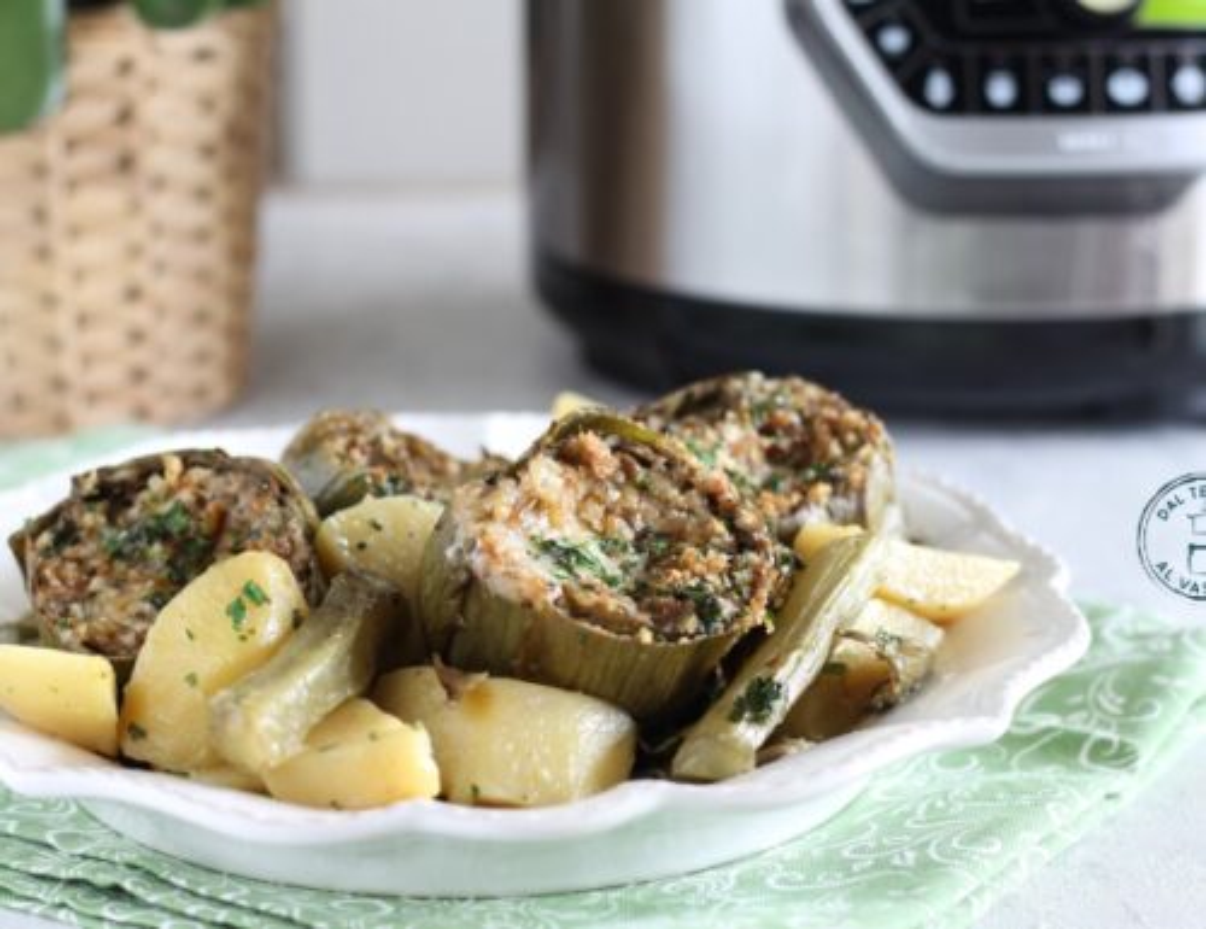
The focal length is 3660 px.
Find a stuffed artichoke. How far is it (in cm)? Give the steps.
Location: (599, 568)
Edges: (423, 573), (775, 563)
Span in pixels = √((775 - 423)² + (573 - 563)²) = 352 px
Physical span ≈ 6.9 cm
Depth = focal length × physical span / span in pixels = 3660 × 6.9 / 352 = 71.7 cm
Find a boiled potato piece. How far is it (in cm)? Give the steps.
Location: (512, 737)
Edges: (375, 698), (630, 766)
Span in pixels = √((630 - 375)² + (766 - 698)²) = 264 px
Physical span ≈ 5.1 cm
Depth = focal length × physical span / span in pixels = 3660 × 5.1 / 264 = 70.7 cm
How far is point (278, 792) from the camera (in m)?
0.695
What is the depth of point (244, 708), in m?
0.695
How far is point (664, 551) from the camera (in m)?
0.730
